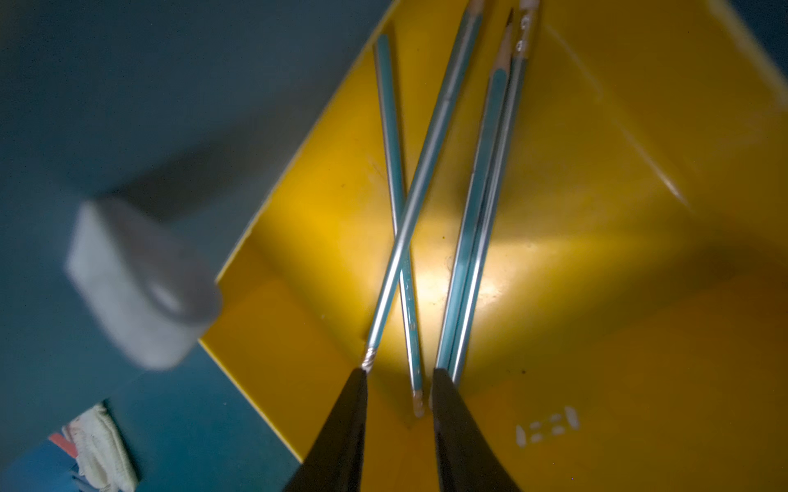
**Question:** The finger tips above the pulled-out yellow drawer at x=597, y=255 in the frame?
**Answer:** No.

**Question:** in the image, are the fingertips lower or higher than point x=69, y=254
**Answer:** In the image, the fingertips appear lower than point x=69, y=254.

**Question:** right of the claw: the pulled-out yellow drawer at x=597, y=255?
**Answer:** Yes

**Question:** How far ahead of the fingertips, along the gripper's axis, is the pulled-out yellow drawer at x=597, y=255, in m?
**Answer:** Roughly 0.04 meters ahead of the tips.

